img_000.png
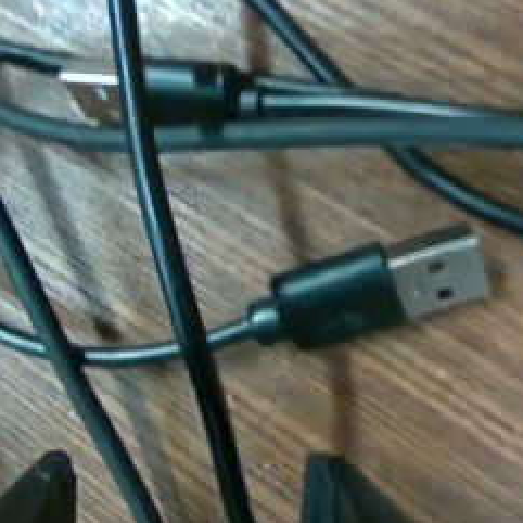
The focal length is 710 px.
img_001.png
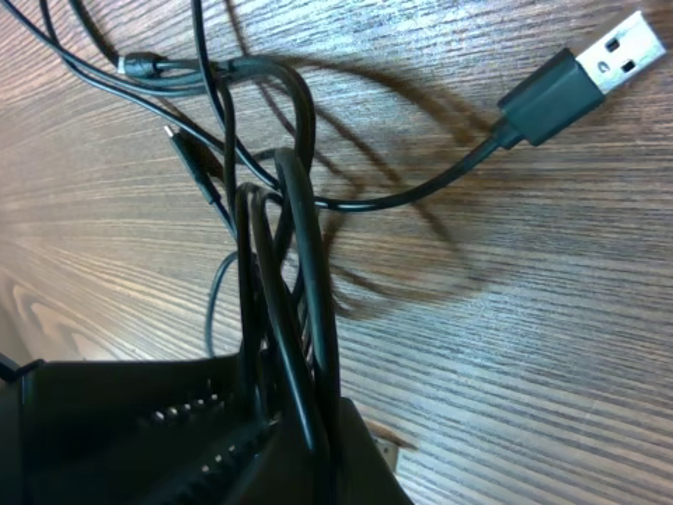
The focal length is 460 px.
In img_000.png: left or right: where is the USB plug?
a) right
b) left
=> a
